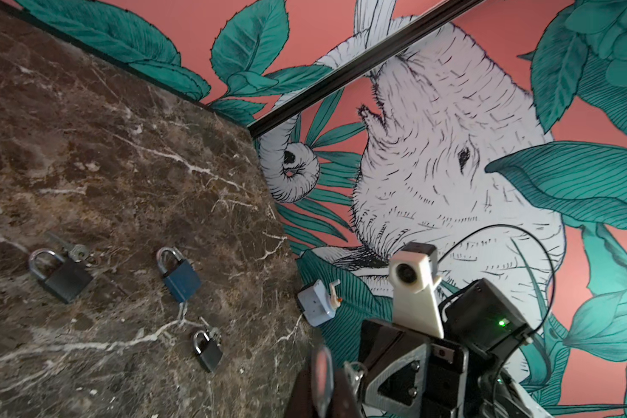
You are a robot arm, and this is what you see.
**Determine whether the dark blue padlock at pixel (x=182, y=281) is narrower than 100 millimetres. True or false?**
true

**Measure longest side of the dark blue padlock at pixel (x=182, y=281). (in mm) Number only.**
74

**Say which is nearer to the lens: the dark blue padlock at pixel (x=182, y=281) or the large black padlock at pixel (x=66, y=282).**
large black padlock

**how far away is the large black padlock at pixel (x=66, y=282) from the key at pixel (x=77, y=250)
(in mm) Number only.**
38

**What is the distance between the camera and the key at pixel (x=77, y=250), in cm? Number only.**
29.4

